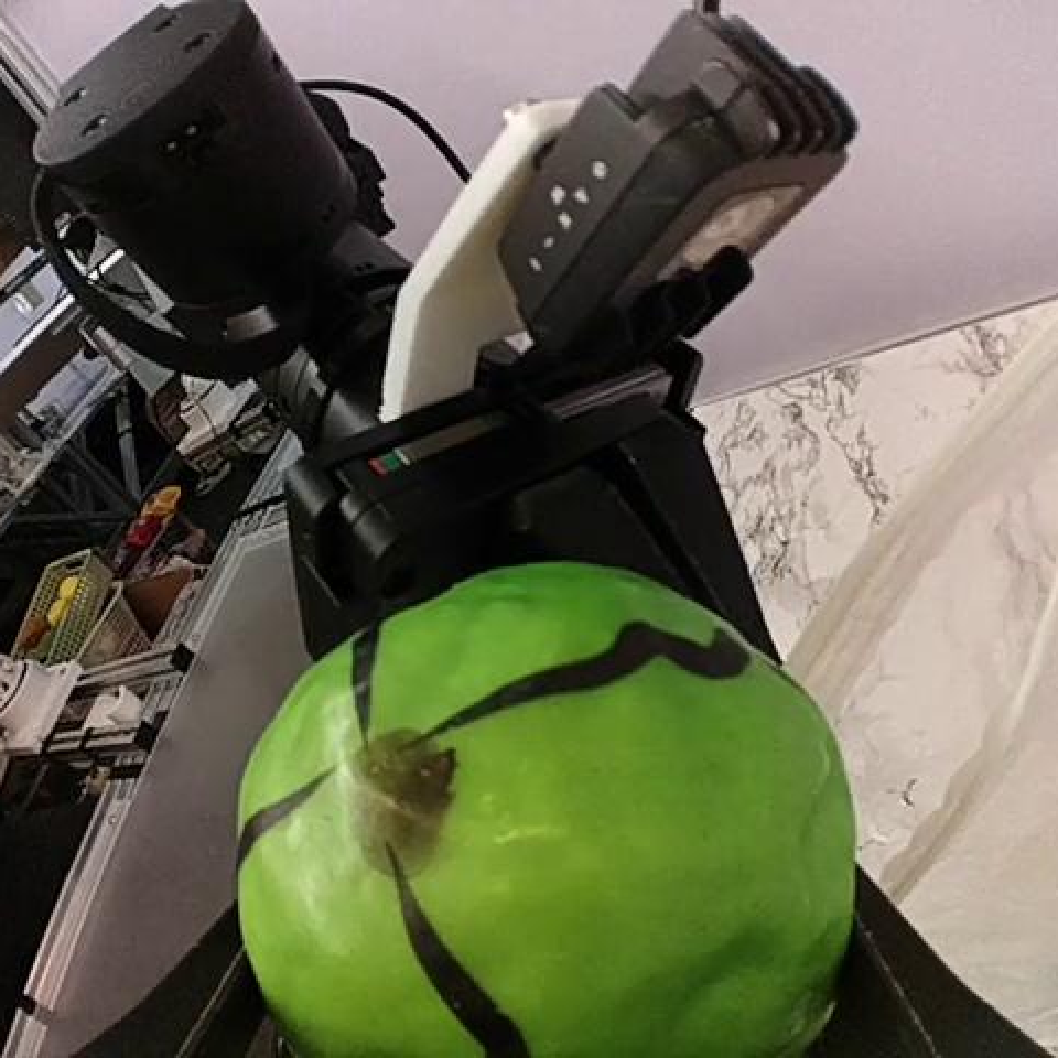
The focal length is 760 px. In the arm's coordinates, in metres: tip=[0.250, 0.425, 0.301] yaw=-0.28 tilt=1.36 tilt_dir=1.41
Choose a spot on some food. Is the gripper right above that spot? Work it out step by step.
Food: pixel (547, 816)
Going straight down, the gripper lands at: (535, 908)
Offset right in the picture ~ 0.021 m
Offset up in the picture ~ -0.008 m (measured in the arm's xy plane; from this camera angle, the point appears above the landing spot)
Picture right, in the arm's axes = (cos(yaw), sin(yaw)) = (cos(-0.28), sin(-0.28)) = (0.961, -0.276)
Picture up, in the arm's axes = (-sin(yaw), cos(yaw)) = (0.276, 0.961)
Move = offset right * picture right + offset up * picture up = 0.021 * (0.961, -0.276) + (-0.008) * (0.276, 0.961) = (0.018, -0.013) m
Goal = tip + move = (0.250, 0.425) + (0.018, -0.013) = (0.268, 0.412) m
Distance to move = sqrt(0.018**2 + (-0.013)**2) = 0.022 m
Lined up (within 0.02 m)? 0.022 >= 0.02, so no
